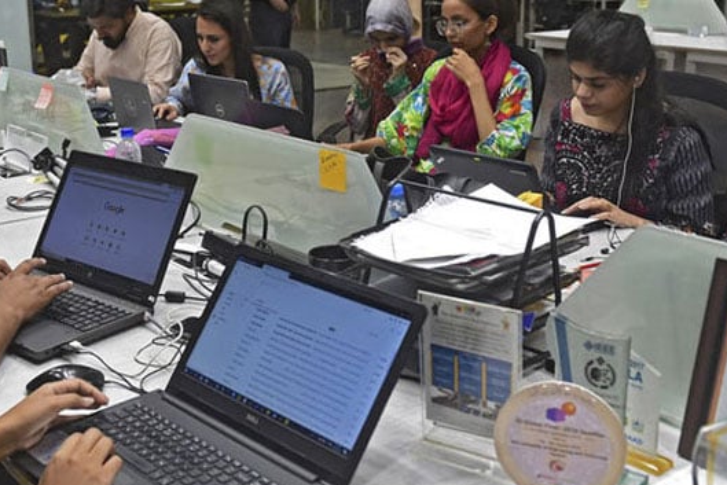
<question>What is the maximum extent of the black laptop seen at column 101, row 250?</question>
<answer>Measured along its longest side, the black laptop seen at column 101, row 250 is about 0.36 meters.</answer>
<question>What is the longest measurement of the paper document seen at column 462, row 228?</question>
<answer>In the real world, the longest dimension of the paper document seen at column 462, row 228 is about 0.32 meters.</answer>
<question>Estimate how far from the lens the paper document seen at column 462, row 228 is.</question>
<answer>Along the camera's viewing axis, the paper document seen at column 462, row 228 is 1.99 meters out.</answer>
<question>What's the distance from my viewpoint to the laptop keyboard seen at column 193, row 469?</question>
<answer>The z-distance from the camera to the laptop keyboard seen at column 193, row 469 is 1.77 meters.</answer>
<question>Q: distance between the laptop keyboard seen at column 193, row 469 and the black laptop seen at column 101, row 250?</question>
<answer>The direct distance between the laptop keyboard seen at column 193, row 469 and the black laptop seen at column 101, row 250 works out to 0.64 meters.</answer>
